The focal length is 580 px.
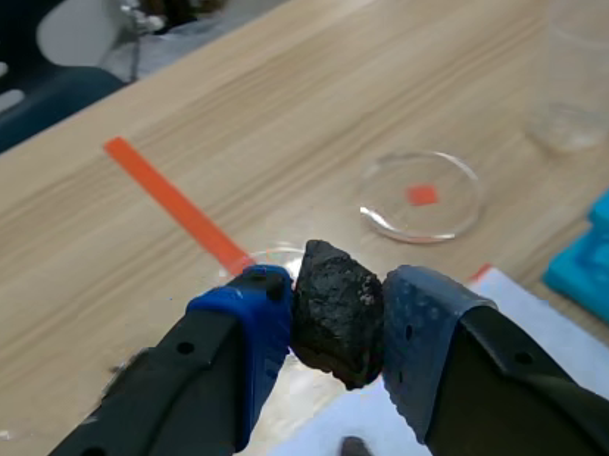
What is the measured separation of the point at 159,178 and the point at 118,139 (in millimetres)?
69

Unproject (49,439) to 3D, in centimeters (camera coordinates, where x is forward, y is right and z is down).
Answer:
(32.3, -15.1, 12.5)

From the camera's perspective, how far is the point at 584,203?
419 millimetres

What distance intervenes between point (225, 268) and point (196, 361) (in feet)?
1.00

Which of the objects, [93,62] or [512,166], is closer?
[512,166]

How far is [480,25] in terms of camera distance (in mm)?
575

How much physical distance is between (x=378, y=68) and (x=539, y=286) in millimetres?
260

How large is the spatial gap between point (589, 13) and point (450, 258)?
212 mm

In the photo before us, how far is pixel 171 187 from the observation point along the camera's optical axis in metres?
0.46

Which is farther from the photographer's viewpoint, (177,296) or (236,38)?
(236,38)

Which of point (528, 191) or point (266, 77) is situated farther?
point (266, 77)

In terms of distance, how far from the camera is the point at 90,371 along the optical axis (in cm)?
35.1

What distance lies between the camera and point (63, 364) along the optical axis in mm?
357

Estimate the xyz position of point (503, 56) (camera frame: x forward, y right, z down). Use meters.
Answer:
(0.540, 0.176, -0.151)

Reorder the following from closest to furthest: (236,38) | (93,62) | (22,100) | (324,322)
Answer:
(324,322) < (236,38) < (22,100) < (93,62)

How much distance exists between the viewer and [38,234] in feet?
1.42

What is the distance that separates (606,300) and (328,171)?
0.21m

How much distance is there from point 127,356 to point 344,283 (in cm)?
24.9

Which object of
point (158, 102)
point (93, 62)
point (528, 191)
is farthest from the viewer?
point (93, 62)

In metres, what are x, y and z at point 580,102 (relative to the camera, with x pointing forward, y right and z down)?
(0.425, 0.192, -0.087)

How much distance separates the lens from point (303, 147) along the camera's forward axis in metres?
0.48

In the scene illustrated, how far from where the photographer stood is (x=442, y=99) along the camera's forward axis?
0.51 metres

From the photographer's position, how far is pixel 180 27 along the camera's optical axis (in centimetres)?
188.4
